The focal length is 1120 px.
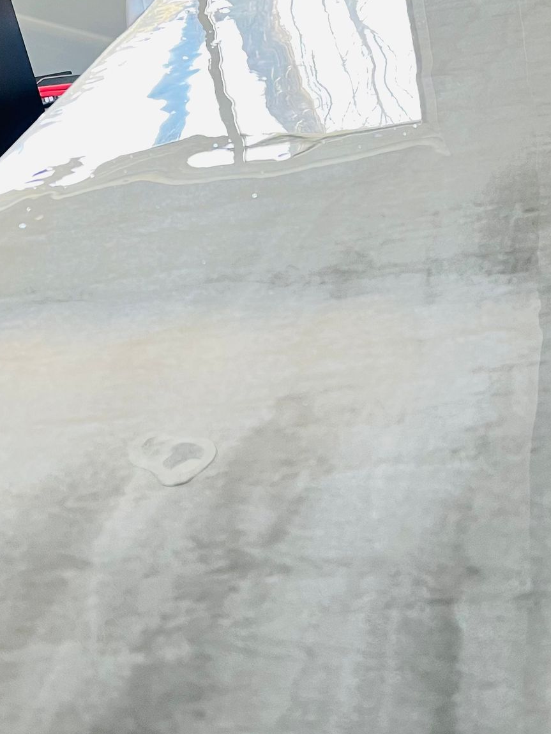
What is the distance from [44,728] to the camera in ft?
0.93

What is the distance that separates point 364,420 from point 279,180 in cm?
23

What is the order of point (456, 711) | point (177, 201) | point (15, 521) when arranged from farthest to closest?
point (177, 201) > point (15, 521) > point (456, 711)

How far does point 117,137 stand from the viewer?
0.67 meters

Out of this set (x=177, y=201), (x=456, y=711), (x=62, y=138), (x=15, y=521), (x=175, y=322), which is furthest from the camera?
(x=62, y=138)

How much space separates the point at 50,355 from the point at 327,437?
0.48 feet

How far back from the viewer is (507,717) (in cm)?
25

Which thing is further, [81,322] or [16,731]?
[81,322]

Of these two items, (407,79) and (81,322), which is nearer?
(81,322)

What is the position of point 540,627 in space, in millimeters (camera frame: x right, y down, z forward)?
(65, 63, 267)

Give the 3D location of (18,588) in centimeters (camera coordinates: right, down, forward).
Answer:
(-8, 7, 33)

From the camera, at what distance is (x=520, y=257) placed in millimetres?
434

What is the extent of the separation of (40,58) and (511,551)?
360 centimetres

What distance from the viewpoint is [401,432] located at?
1.17 feet

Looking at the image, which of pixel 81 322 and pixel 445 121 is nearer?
pixel 81 322

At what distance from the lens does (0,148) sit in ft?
9.95

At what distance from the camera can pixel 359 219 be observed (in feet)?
1.66

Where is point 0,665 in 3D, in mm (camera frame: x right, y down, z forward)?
(-75, 82, 306)

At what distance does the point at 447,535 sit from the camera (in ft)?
1.00

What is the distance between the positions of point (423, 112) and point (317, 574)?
357 millimetres

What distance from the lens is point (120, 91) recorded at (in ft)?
2.47

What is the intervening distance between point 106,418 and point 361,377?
0.31 feet

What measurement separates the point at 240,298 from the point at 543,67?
25 cm
